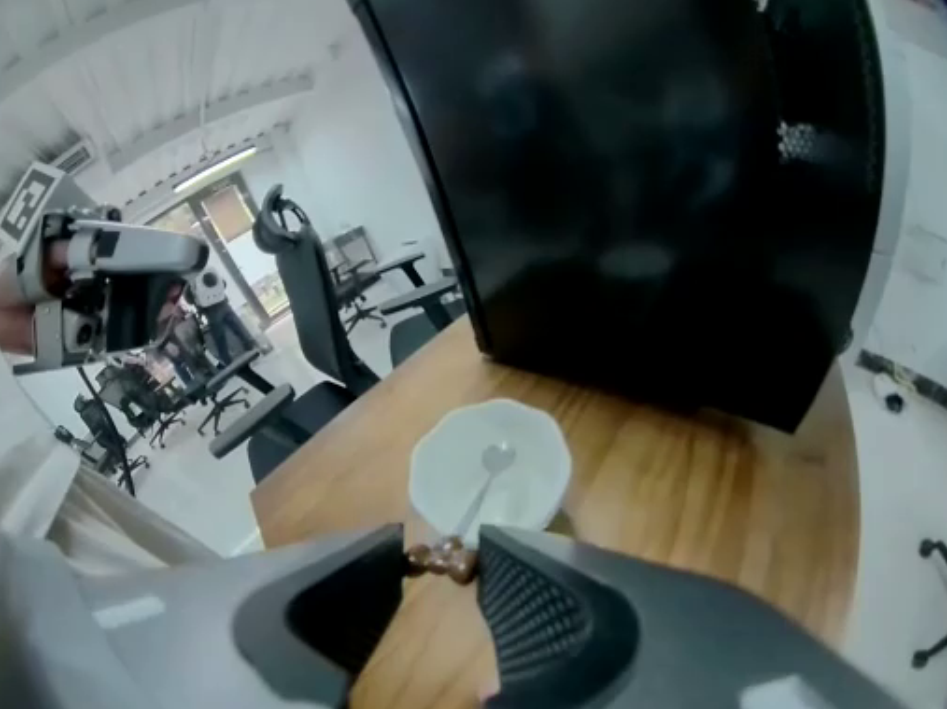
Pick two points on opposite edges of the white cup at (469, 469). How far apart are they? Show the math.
True span ≈ 10.4 cm
Edges: (407, 477), (570, 457)
Apparent span = √((570 - 407)² + (477 - 457)²) = 164 px
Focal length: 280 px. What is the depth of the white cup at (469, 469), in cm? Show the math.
Depth = focal length · true span / apparent span = 280 · 10.4 / 164 = 17.8 cm
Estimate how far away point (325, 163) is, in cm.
295.5
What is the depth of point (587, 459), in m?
0.235
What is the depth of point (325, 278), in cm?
63.9
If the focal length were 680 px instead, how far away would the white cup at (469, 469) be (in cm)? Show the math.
Depth = focal length · true span / apparent span = 680 · 10.4 / 164 = 43.1 cm
